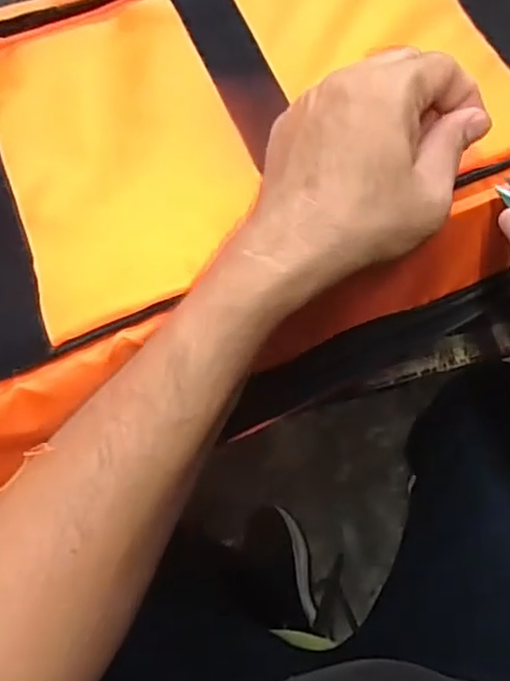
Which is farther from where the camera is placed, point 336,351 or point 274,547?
point 274,547

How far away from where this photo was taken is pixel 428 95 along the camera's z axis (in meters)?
0.280

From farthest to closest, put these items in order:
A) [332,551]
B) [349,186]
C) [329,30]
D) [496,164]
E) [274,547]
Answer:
1. [332,551]
2. [274,547]
3. [329,30]
4. [496,164]
5. [349,186]

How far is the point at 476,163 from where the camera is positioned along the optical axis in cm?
34.3

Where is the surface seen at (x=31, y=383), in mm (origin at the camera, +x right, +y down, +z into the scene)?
(-107, 20, 337)

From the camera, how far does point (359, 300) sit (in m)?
0.390

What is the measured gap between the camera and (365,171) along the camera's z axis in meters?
0.263

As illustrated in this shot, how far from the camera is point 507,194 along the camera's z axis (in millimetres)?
322

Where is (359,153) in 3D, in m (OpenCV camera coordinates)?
(0.045, -0.080, 0.264)

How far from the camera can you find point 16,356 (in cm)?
33.8

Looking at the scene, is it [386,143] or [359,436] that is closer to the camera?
[386,143]

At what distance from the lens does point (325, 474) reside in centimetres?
124.3

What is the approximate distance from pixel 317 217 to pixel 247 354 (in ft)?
0.211

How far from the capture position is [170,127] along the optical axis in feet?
1.300

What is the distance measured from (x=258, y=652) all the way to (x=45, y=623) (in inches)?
27.39

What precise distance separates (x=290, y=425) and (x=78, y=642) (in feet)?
3.179

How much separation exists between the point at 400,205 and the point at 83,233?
0.611 ft

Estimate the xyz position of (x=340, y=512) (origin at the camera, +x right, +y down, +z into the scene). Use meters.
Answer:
(0.167, 0.322, 1.226)

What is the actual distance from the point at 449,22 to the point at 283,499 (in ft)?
3.195

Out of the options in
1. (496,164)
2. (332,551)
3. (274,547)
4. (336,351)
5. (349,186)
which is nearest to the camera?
(349,186)

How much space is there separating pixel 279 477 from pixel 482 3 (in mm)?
951

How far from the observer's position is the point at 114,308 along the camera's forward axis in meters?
0.348

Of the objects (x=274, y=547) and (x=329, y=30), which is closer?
(x=329, y=30)
